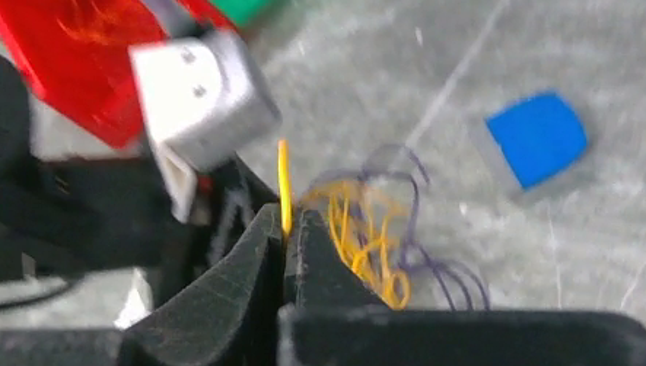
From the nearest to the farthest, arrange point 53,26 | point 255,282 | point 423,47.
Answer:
point 255,282 → point 423,47 → point 53,26

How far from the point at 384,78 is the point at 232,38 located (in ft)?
0.54

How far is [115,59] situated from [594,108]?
1.100ft

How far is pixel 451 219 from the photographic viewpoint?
1.203ft

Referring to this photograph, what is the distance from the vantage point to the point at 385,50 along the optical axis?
392 mm

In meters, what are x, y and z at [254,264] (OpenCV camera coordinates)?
(-0.011, 0.013, 0.104)

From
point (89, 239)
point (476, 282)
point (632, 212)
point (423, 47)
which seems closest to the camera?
point (89, 239)

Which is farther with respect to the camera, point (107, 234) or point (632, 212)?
point (632, 212)

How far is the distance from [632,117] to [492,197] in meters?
0.09

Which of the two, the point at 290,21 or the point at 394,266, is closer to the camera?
the point at 394,266

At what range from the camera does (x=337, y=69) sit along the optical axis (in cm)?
40.4

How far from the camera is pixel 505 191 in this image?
35.5 centimetres

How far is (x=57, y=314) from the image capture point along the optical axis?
0.48 metres

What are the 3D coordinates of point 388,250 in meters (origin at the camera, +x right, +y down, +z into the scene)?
(0.039, 0.039, 0.379)

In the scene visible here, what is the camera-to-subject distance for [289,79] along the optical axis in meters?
0.42

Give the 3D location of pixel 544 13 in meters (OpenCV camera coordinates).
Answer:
(0.126, -0.097, 0.356)

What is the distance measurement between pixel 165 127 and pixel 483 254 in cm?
20.1

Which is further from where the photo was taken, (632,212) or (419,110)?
(419,110)

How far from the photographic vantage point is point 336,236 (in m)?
0.39

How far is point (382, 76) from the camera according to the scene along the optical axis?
0.39 metres

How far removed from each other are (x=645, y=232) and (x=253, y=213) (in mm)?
202

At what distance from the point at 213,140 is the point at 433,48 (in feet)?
0.61

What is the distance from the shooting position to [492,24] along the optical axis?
368 millimetres
